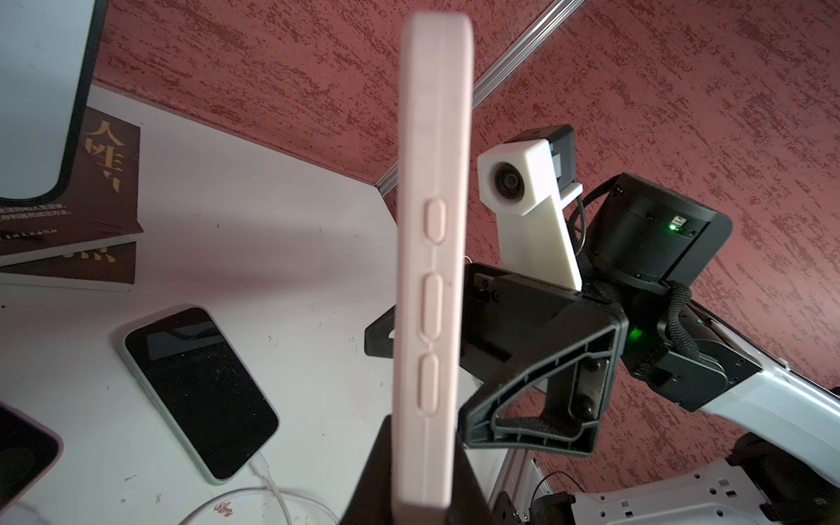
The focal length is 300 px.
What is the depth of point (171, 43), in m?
0.39
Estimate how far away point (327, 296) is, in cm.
46.9
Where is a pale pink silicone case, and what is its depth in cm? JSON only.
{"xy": [435, 64], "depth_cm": 4.6}
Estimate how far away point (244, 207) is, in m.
0.44
